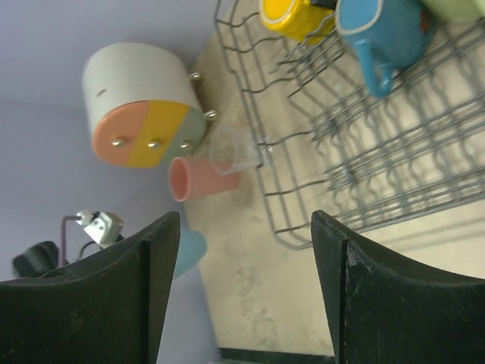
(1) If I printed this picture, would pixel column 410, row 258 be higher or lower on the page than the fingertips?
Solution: lower
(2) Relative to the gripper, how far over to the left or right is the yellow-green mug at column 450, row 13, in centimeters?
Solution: right: 21.1
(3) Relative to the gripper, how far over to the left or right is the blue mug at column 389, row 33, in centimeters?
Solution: right: 14.7
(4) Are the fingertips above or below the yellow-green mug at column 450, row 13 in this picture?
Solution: below
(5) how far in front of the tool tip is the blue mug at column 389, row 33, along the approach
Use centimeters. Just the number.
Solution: 22.8
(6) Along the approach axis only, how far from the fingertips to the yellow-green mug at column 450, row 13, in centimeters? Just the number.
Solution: 24.8
